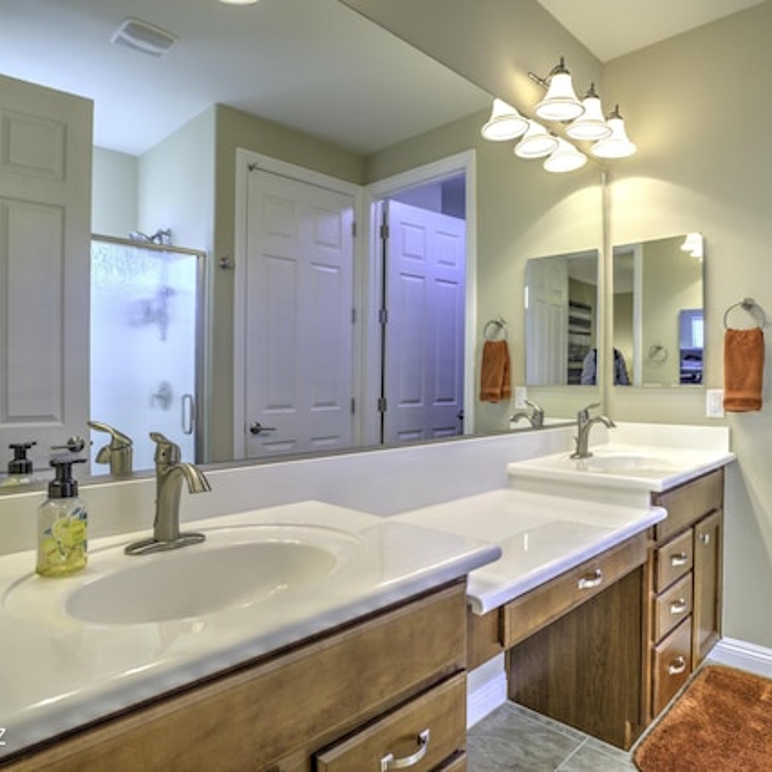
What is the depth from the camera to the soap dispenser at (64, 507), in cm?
83.0
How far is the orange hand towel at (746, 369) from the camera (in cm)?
221.9
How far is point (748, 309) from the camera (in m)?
2.244
